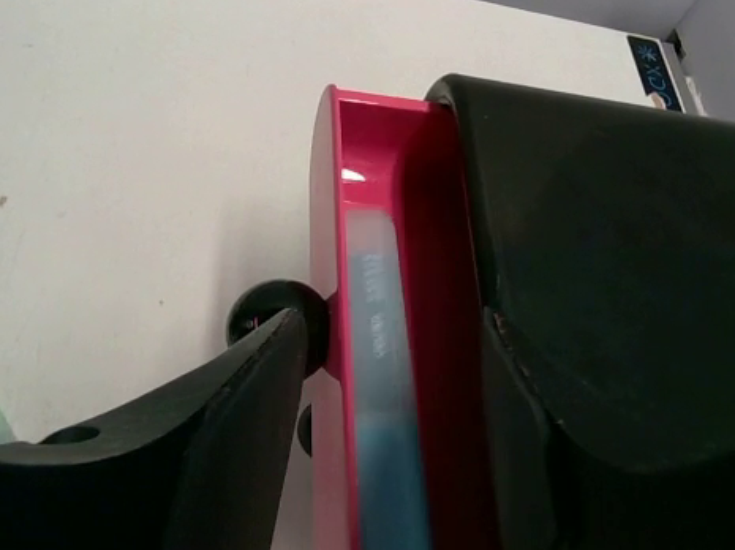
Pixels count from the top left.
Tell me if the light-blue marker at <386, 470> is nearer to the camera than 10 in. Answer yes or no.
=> Yes
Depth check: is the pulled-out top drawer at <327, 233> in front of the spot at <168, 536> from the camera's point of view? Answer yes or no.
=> No
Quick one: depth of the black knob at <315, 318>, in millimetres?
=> 175 mm
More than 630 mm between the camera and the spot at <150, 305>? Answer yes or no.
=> No
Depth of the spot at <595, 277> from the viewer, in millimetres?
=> 174 mm
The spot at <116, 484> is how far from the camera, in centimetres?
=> 6.1 cm
